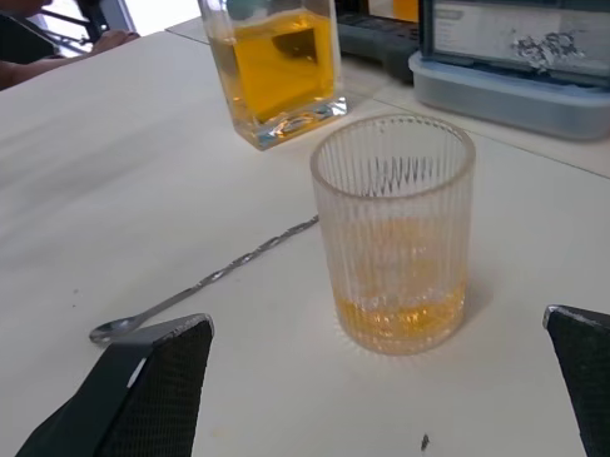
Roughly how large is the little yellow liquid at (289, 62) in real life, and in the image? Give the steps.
Physical size ≈ 9.2 cm
Opposite edges: (223, 84), (332, 48)
Apparent size = √((332 − 223)² + (84 − 48)²) = 115 px
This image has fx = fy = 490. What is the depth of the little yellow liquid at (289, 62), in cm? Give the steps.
Depth = focal length × physical size / apparent size = 490 × 9.2 / 115 = 39.2 cm
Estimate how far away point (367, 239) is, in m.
0.20
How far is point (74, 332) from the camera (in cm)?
27.7
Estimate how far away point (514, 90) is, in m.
0.35
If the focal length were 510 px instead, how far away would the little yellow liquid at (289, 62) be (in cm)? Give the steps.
Depth = focal length × physical size / apparent size = 510 × 9.2 / 115 = 40.8 cm
